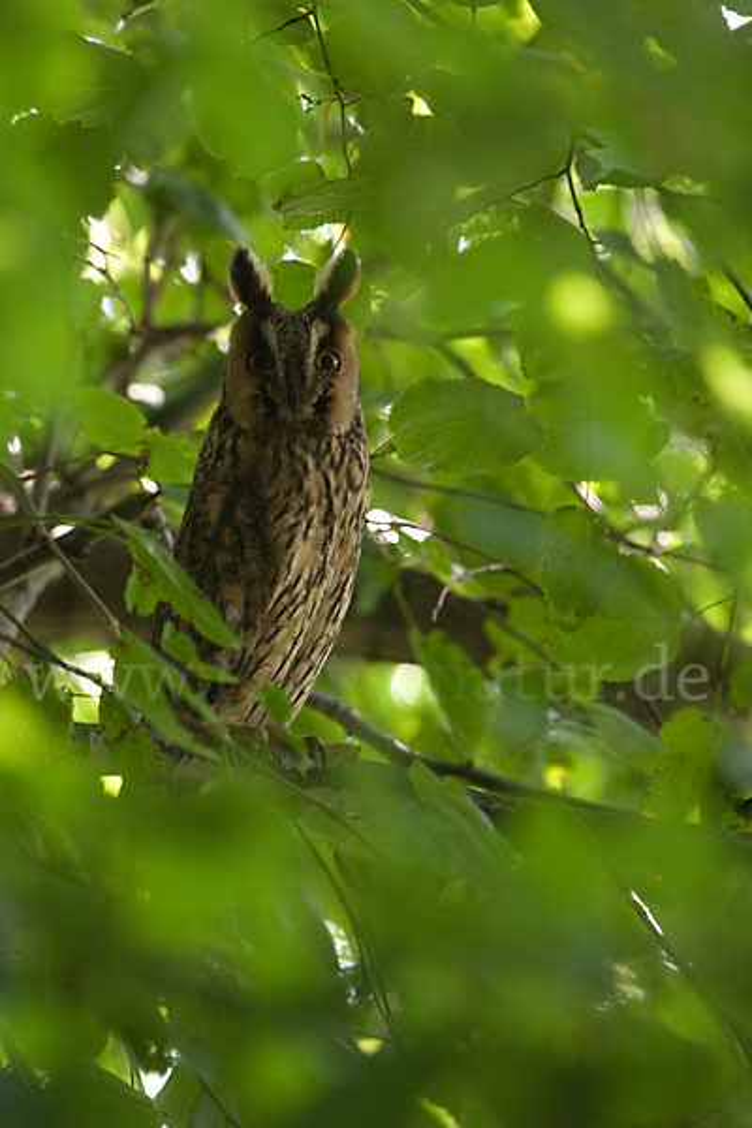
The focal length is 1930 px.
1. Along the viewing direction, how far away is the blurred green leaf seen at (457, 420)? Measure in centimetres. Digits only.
109.1
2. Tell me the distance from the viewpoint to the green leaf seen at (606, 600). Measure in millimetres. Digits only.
1144
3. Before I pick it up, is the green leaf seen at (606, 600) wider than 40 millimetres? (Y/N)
Y
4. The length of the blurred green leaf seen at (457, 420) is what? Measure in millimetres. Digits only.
84
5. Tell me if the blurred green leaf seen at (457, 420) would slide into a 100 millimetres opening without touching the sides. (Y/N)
Y
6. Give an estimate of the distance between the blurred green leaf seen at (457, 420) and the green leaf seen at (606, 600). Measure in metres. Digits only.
0.147
